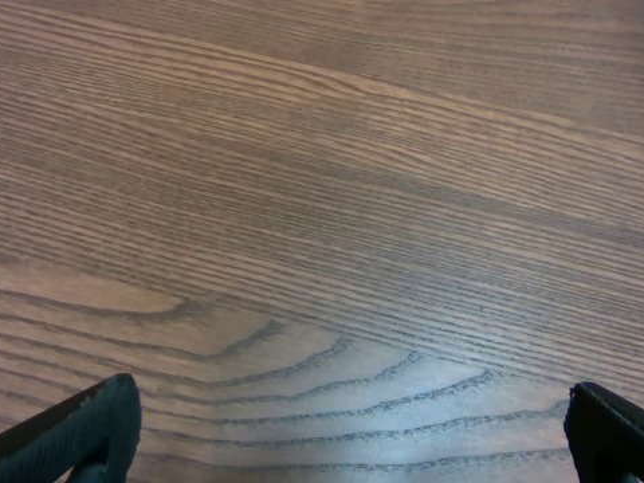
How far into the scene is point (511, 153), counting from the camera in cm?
23.8 cm.
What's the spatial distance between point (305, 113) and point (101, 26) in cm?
14.3 cm.
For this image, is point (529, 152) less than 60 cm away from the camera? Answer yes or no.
Yes.
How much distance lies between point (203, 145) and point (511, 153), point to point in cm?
16.9 cm.
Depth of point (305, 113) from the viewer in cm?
24.8 cm.
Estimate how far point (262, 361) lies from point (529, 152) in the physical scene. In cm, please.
18.3 cm.
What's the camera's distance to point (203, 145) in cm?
23.5 cm.
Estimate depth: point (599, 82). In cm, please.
27.0 cm.
